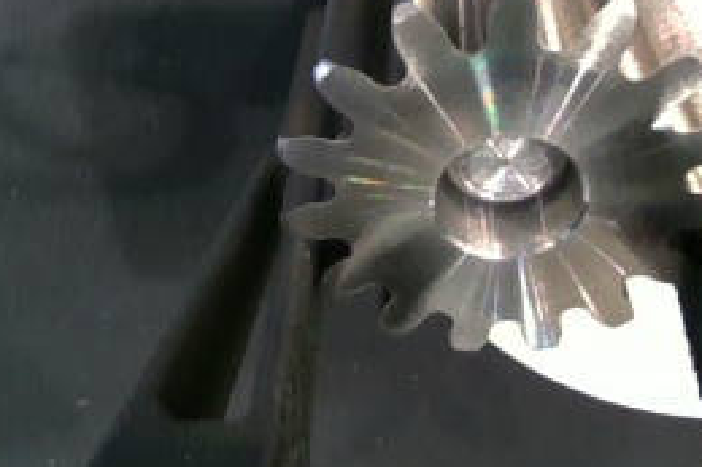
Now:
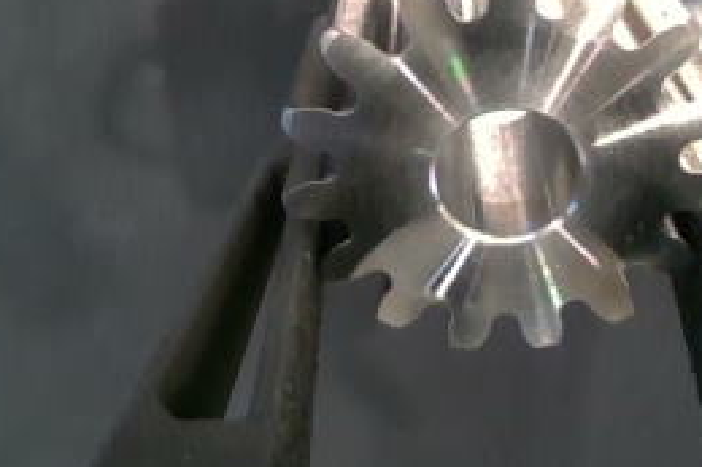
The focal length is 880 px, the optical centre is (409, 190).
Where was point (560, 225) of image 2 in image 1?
moved
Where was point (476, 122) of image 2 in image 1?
moved
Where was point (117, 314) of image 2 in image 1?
[70, 460]
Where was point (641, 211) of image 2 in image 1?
on the gripper
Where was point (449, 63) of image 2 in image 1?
moved
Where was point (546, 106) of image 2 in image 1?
moved
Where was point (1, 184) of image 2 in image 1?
out of view
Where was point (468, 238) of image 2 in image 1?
moved
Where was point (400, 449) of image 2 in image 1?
out of view
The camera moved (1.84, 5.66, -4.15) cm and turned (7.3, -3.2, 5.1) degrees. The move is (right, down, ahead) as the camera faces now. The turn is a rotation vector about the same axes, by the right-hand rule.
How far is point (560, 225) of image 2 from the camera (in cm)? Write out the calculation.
Same point in image 1: it moved, so can't triangulate
Depth ~ 9.9 cm
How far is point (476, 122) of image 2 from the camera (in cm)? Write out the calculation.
Same point in image 1: it moved, so can't triangulate
Depth ~ 9.7 cm
